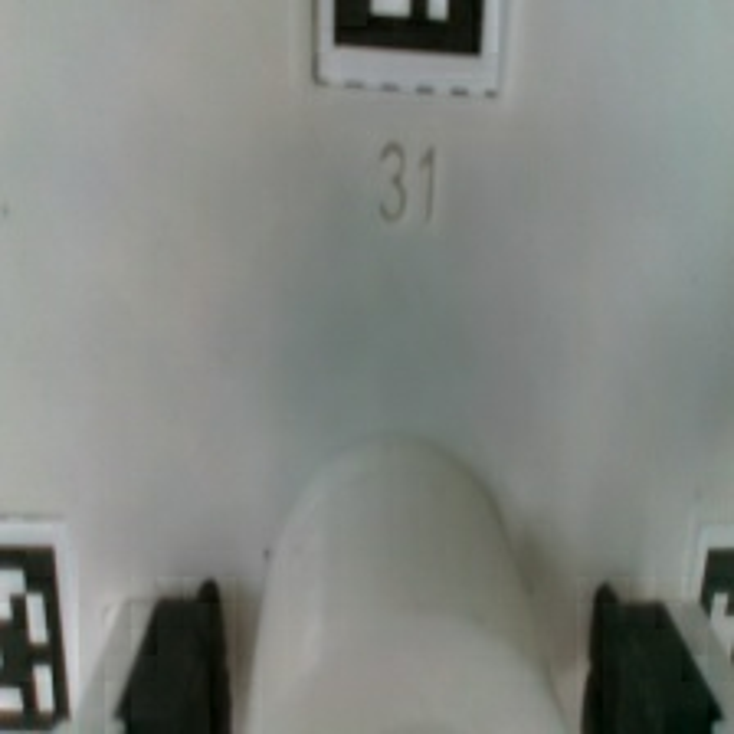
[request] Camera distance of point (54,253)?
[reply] Point (54,253) has a depth from the camera of 6.9cm.
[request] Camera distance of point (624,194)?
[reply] Point (624,194) has a depth from the camera of 7.2cm.
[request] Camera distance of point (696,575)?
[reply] Point (696,575) has a depth from the camera of 8.7cm.
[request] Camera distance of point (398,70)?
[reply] Point (398,70) has a depth from the camera of 6.7cm.
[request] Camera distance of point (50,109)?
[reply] Point (50,109) has a depth from the camera of 6.5cm.
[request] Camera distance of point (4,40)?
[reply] Point (4,40) has a depth from the camera of 6.3cm.
